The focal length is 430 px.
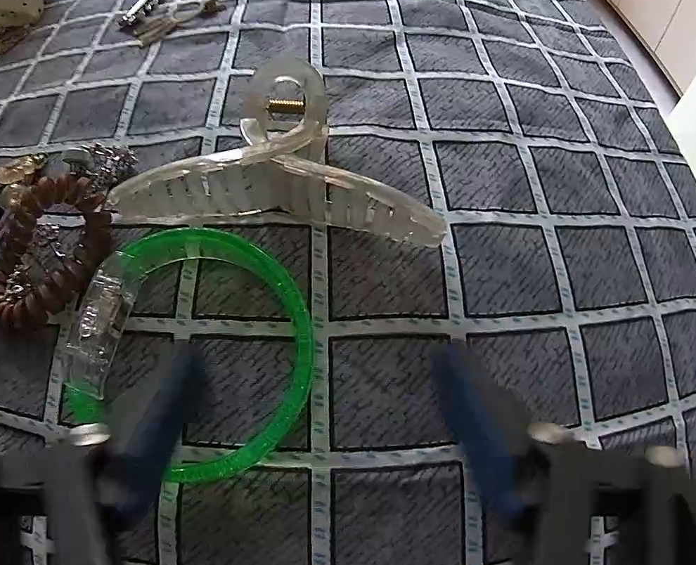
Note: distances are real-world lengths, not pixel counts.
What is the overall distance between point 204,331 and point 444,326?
0.243 ft

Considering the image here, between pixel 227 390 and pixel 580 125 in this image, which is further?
pixel 580 125

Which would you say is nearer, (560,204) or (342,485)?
(342,485)

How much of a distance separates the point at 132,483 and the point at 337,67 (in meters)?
0.181

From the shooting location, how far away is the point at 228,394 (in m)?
0.120

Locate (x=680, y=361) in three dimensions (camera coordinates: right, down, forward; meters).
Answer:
(0.130, 0.034, 0.131)

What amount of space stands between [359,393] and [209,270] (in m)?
0.062

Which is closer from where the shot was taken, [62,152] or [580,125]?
[62,152]

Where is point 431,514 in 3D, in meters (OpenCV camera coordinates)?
(0.025, 0.067, 0.110)

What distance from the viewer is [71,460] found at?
0.060 metres

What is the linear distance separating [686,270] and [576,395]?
0.087m

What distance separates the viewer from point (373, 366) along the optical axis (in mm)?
127

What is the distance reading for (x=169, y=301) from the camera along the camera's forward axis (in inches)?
5.12

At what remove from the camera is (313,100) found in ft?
0.447

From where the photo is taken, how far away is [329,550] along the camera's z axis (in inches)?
4.09

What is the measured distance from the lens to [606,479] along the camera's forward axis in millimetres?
66

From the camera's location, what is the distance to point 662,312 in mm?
139
